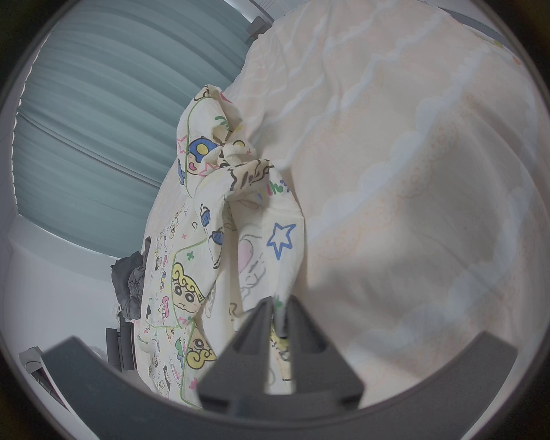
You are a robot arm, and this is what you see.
Depth ordering question: point (222, 224) in front of point (215, 168) relative to the camera?

yes

Is point (323, 143) nearer to the point the photo was taken from than point (295, 137)?

yes

What's the 3D distance point (170, 328) to point (215, 168) (inches)? Number only.

10.7

Camera distance of point (206, 214) (inches)? Number only.

4.3

What's the camera's distance to point (170, 328) (inches)? Number only.

7.3

